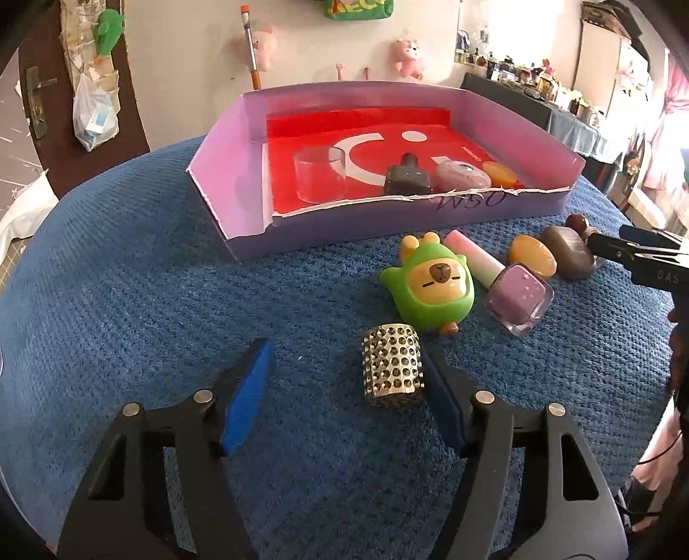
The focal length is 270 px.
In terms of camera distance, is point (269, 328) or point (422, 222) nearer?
point (269, 328)

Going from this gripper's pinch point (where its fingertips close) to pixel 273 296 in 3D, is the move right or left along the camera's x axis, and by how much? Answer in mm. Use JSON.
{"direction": "left", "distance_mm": 37}

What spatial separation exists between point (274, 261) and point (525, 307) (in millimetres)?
147

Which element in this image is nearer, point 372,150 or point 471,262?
point 471,262

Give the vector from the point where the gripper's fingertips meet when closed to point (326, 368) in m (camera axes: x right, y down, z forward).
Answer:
(-0.007, 0.008, -0.014)

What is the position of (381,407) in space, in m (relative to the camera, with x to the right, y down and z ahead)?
(0.017, 0.056, 0.103)

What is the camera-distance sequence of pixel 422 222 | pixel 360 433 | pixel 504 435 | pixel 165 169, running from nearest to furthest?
pixel 504 435, pixel 360 433, pixel 422 222, pixel 165 169

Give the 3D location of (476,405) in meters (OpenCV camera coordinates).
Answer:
(0.041, 0.039, 0.066)

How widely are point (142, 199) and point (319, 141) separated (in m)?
0.210

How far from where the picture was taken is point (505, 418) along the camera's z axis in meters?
0.058

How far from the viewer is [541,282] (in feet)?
0.410

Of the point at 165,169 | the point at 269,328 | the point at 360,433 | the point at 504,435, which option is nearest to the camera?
the point at 504,435

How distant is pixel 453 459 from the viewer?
86 millimetres

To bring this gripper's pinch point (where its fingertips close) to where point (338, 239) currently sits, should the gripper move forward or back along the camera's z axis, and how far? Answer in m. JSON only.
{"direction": "forward", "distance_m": 0.031}

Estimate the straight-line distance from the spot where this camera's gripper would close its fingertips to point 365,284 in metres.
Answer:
0.036

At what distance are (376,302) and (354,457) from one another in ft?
0.259

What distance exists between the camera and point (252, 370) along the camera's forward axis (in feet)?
0.285

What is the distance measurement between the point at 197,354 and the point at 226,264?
0.203 ft

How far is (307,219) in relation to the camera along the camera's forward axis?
0.437 feet

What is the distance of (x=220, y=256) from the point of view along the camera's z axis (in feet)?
0.531

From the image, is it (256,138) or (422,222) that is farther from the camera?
(256,138)

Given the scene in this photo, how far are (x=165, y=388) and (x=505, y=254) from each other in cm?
22.6

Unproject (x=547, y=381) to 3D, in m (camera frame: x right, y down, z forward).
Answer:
(0.111, 0.057, 0.104)

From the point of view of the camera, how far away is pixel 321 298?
0.464 feet

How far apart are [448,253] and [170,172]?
31.5cm

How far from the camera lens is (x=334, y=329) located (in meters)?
0.129

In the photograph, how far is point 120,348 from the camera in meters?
0.114
